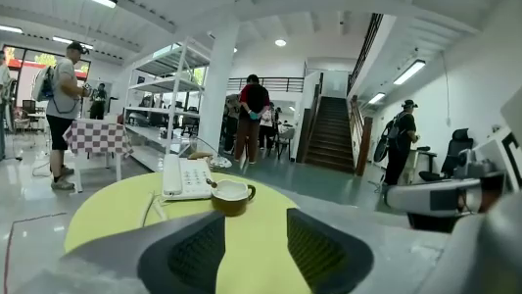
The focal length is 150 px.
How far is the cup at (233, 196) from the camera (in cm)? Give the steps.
Real span ≈ 8.7 cm
Endpoints: (233, 181), (233, 216)
Apparent span = 216 − 181 = 35 px
Depth = focal length × real span / apparent span = 150 × 8.7 / 35 = 37.3 cm
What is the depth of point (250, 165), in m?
2.53
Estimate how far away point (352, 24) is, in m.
4.20
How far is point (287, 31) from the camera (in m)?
5.55
